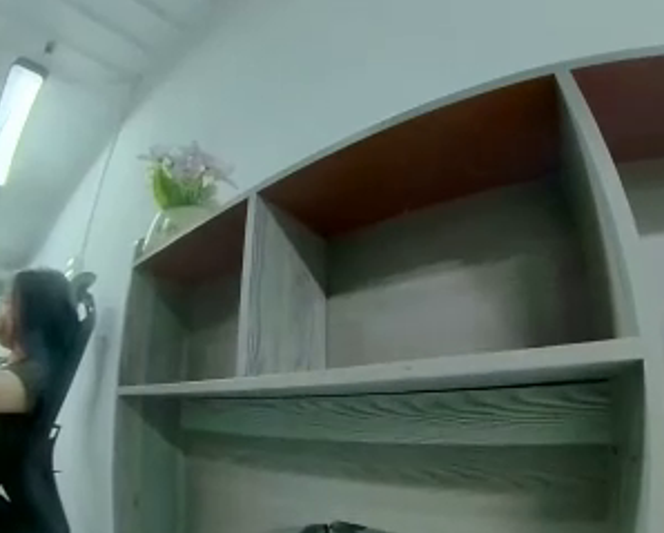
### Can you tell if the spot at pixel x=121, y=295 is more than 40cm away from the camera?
yes

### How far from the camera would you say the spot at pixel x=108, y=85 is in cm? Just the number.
187.7

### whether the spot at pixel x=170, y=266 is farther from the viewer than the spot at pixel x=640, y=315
yes

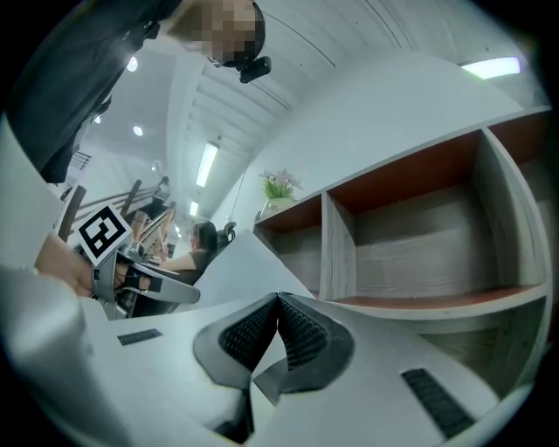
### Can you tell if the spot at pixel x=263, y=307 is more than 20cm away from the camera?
no

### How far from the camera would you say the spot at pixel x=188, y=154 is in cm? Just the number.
207.6

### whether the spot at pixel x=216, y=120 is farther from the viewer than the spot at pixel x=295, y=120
yes

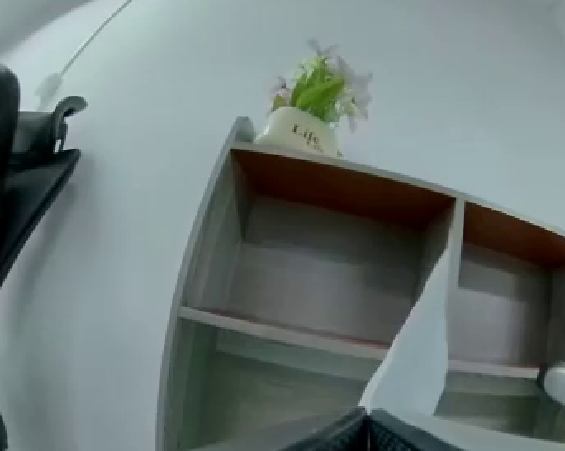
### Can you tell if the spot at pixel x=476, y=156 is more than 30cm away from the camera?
yes

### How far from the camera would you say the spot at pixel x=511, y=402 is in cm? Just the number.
23.6

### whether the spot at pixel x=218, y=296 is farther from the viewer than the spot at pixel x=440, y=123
no

